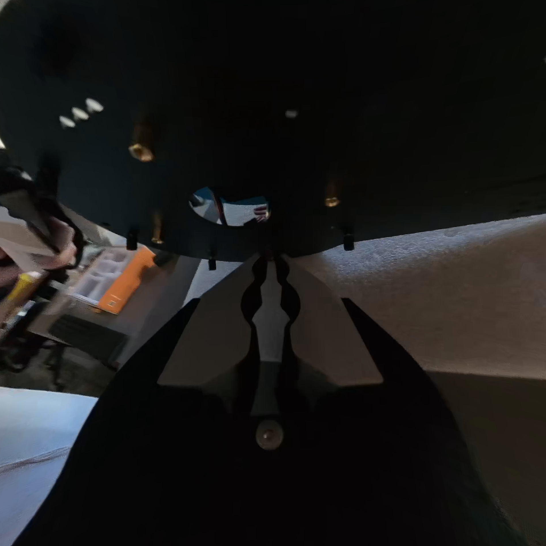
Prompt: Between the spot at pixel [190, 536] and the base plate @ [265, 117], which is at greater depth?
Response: The base plate @ [265, 117]

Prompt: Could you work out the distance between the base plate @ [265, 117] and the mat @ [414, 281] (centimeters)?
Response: 11 cm

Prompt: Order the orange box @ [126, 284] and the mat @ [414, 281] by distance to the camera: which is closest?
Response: The mat

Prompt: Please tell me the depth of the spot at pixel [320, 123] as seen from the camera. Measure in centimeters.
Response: 7 cm

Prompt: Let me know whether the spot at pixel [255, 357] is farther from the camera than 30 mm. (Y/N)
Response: Y

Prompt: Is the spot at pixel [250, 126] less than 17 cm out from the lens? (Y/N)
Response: Y

